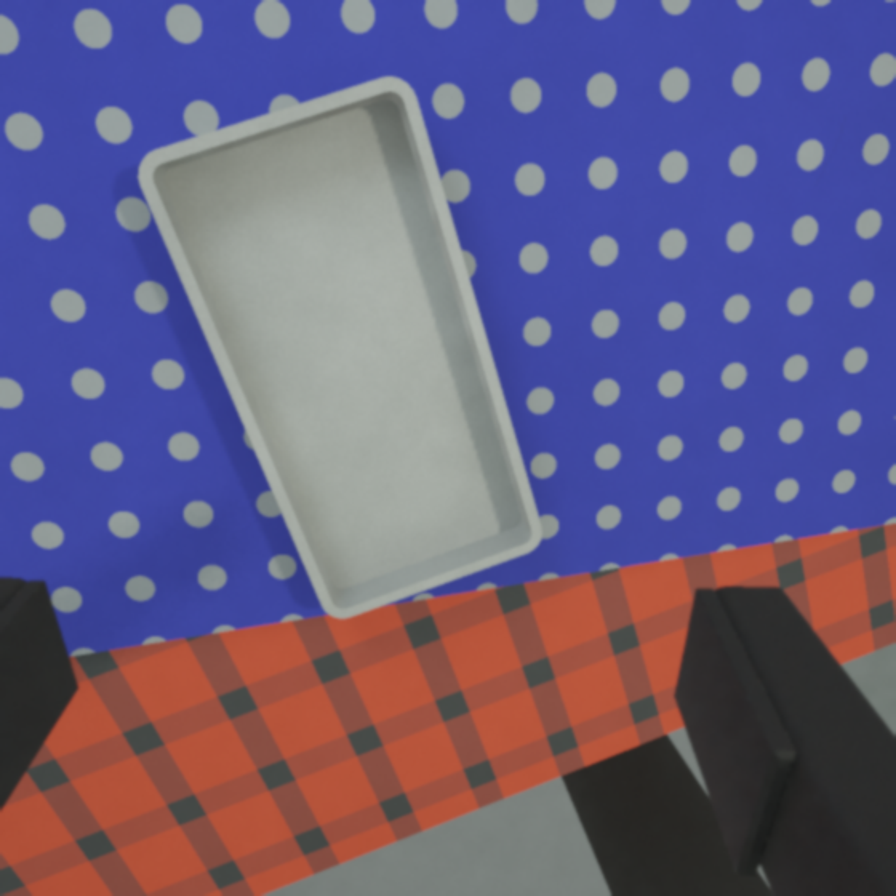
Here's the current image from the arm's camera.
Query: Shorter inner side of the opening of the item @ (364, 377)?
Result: 5.9 cm
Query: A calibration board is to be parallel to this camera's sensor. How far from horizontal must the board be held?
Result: 20°
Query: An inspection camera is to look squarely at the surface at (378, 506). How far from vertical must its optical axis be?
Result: 0°
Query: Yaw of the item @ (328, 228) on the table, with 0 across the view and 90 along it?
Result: 73°
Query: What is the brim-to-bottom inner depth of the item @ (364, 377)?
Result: 1.2 cm
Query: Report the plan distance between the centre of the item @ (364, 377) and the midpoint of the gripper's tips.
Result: 1.3 cm
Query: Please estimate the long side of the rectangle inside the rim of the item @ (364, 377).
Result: 12.1 cm
